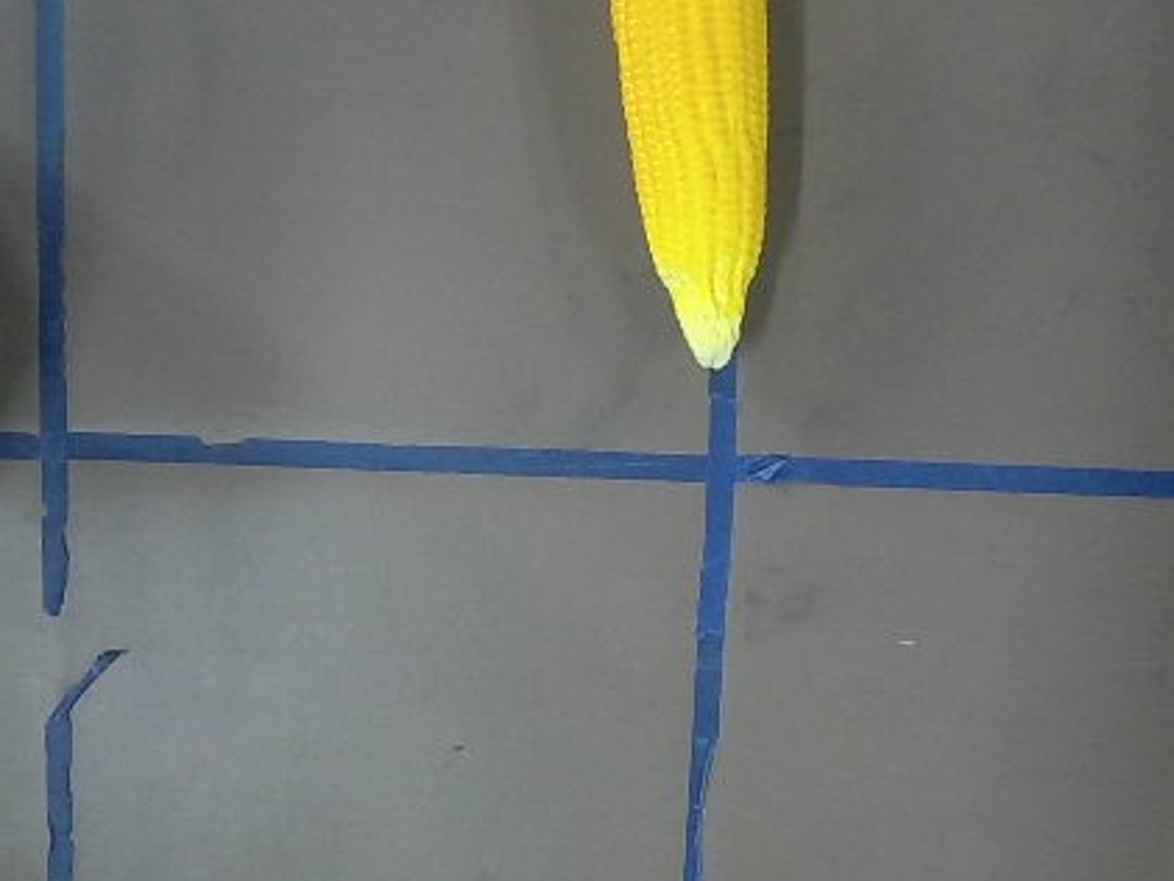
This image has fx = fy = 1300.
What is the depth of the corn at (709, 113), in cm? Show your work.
Actual size: about 4.4 cm
Opposite edges: (628, 120), (764, 110)
Size in pixels = sqrt((764 - 628)^2 + (120 - 110)^2) = 136 px
Distance from the camera = focal length * actual size / size in pixels = 1300 * 4.4 / 136 = 42.1 cm
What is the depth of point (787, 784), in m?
0.487
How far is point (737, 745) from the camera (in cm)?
48.5
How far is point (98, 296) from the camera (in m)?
0.464
